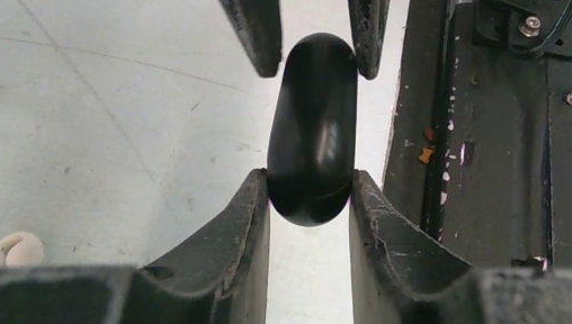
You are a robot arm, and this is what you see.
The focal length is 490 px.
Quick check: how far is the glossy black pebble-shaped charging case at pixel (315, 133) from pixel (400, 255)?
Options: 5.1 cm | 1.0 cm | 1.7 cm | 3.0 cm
5.1 cm

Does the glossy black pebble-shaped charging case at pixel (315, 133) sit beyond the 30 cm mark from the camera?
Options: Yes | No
No

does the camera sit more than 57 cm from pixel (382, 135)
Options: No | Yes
No

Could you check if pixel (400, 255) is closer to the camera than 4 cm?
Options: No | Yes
No

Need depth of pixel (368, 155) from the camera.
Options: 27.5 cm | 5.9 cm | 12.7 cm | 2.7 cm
27.5 cm

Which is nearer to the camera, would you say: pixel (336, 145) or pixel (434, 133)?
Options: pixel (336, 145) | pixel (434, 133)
pixel (336, 145)

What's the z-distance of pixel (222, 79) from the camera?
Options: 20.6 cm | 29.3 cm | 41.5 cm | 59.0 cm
29.3 cm

